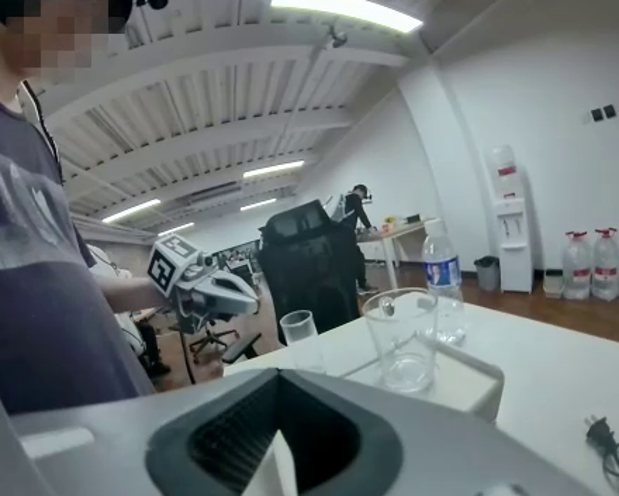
From where the picture was taken, the spot at (194, 121) is about 2.48 m away.
The spot at (127, 262) is at a depth of 3.96 m.
The distance between the lens and the spot at (200, 159) is 3.41 m.
The offset in depth of the spot at (200, 227) relative to the spot at (199, 299) is 4.21 m.
The spot at (315, 93) appears at a camera distance of 2.80 m.
The distance between the lens and the spot at (280, 71) is 2.17 m.
